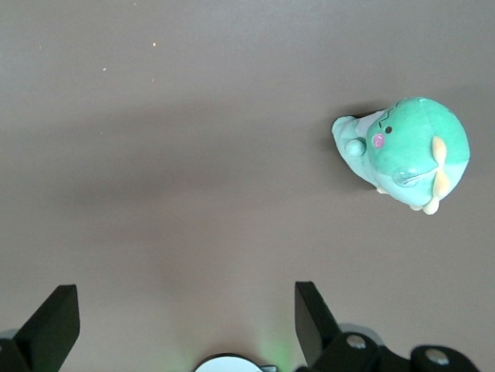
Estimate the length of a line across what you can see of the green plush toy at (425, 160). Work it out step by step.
Actual span ≈ 12.8 cm
Edge pixels: (369, 116), (456, 184)
Span in pixels = sqrt((456 - 369)^2 + (184 - 116)^2) = 110 px
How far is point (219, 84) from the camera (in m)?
0.54
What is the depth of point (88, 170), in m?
0.59
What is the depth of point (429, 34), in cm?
50.8
